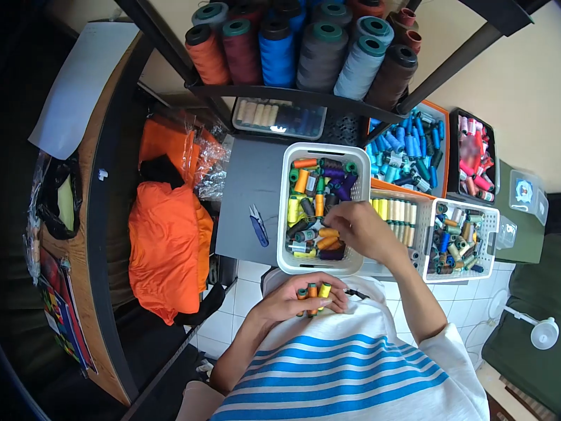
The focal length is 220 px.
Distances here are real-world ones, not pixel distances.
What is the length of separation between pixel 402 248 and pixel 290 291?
197 mm

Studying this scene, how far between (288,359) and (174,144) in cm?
62.6

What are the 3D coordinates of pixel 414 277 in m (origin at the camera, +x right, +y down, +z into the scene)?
(0.218, 0.111, 0.292)

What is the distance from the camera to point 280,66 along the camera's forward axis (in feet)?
0.711

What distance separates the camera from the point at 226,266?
50.53 inches

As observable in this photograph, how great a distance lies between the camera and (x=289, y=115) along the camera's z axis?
427 mm

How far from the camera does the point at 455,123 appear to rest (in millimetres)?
386

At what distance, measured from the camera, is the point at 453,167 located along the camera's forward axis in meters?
0.412

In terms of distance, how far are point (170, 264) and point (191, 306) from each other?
17.7cm

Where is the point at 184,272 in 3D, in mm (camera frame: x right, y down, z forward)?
(-335, 210, 671)

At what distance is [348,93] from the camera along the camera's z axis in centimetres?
23.5

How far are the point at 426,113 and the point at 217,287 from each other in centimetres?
109.6

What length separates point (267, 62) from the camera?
213 mm

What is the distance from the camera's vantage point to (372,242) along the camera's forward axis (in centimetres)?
30.4

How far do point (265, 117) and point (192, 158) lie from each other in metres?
0.316

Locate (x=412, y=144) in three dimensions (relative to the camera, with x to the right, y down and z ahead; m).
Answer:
(0.320, -0.163, 0.441)

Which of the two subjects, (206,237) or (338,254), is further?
(206,237)

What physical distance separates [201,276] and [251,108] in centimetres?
58.7

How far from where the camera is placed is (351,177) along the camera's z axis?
1.466ft
